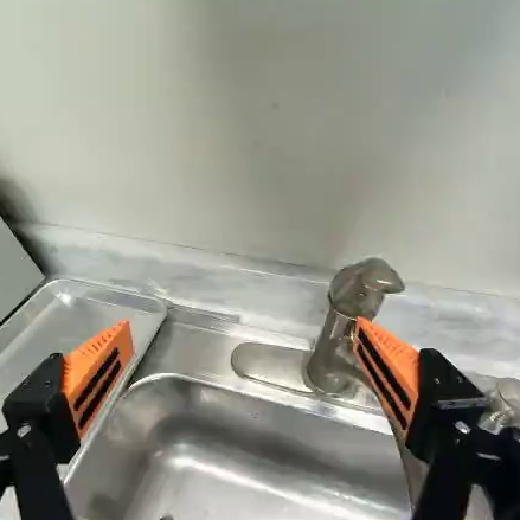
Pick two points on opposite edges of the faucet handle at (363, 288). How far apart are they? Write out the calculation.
Actual size ≈ 4.6 cm
Endpoints: (344, 268), (380, 306)
Apparent size = sqrt((380 - 344)^2 + (306 - 268)^2) = 52 px
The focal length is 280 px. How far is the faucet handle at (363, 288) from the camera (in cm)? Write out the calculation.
Distance = focal length * actual size / apparent size = 280 * 4.6 / 52 = 24.8 cm
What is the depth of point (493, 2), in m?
0.190
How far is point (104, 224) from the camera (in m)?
0.455
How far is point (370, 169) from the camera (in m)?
0.292
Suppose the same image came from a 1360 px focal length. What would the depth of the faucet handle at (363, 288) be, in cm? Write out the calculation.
Distance = focal length * actual size / apparent size = 1360 * 4.6 / 52 = 120.3 cm
